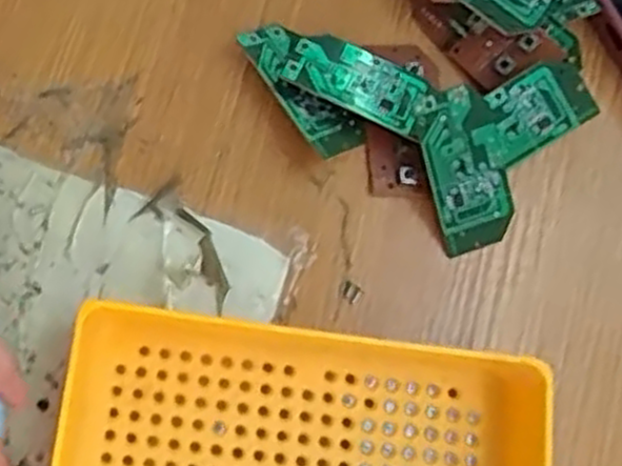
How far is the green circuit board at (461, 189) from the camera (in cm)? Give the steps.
Edge pixels: (445, 102), (482, 250)
Physical span ≈ 5.6 cm
Apparent span = sqrt((482 - 445)^2 + (250 - 102)^2) = 153 px
Focal length ≈ 790 px
Depth = focal length * physical span / apparent span = 790 * 5.6 / 153 = 28.9 cm
